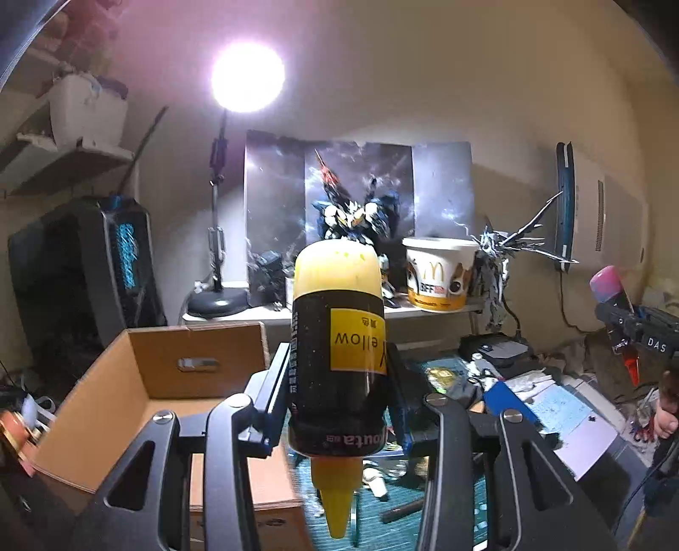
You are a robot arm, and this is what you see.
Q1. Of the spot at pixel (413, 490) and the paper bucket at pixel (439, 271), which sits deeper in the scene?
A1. the paper bucket at pixel (439, 271)

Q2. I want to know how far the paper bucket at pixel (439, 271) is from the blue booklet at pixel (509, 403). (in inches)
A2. approximately 11.3 inches

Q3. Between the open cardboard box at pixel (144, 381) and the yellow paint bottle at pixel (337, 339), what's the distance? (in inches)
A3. approximately 19.7 inches

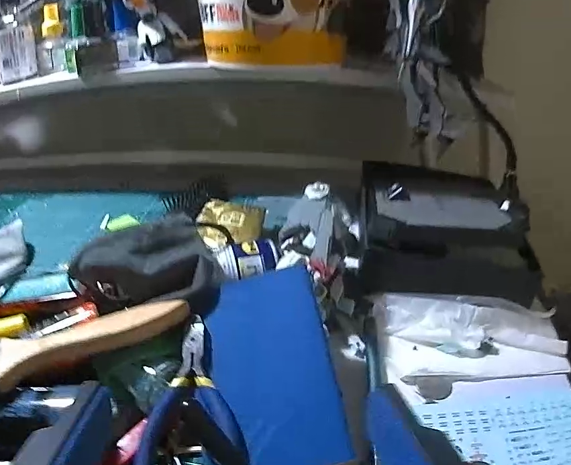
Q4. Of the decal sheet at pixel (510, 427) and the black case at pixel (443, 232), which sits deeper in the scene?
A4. the black case

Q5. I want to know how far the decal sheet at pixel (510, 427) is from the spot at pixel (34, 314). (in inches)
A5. approximately 12.5 inches

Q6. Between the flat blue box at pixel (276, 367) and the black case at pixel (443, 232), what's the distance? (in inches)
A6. approximately 6.2 inches

